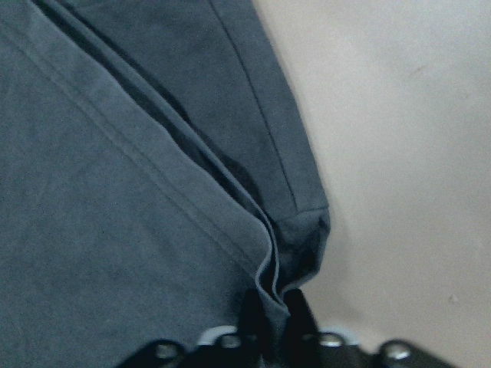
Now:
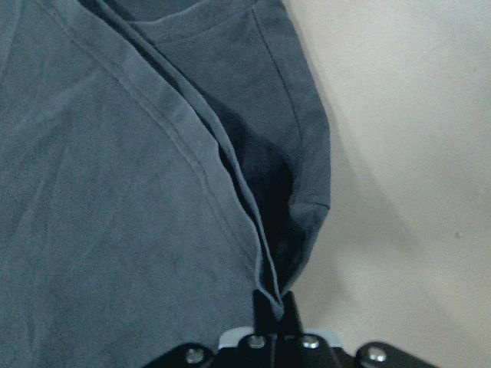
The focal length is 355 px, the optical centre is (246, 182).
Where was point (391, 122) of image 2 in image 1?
[368, 150]
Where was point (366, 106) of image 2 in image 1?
[337, 131]
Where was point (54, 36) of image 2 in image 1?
out of view
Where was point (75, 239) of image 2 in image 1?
out of view
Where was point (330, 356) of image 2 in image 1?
on the gripper
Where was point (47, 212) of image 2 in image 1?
out of view
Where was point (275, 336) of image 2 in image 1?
on the gripper
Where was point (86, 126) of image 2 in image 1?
out of view
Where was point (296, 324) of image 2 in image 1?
on the gripper
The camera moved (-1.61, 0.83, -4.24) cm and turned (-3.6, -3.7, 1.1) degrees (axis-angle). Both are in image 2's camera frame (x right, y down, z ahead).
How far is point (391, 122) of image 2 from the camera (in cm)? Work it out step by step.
Same point in image 1: (368, 150)
Lens distortion: small
Corrected for the turn = (368, 150) rotated by (3.6, 3.7, -1.1) degrees = (394, 124)
Parallax in x = 394 − 391 = 3 px, too small to triangulate
Depth ≈ 19.8 cm
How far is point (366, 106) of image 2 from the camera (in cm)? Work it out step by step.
Same point in image 1: (337, 131)
Lens distortion: small
Corrected for the turn = (337, 131) rotated by (3.6, 3.7, -1.1) degrees = (362, 105)
Parallax in x = 362 − 366 = -4 px, too small to triangulate
Depth ≈ 20.2 cm
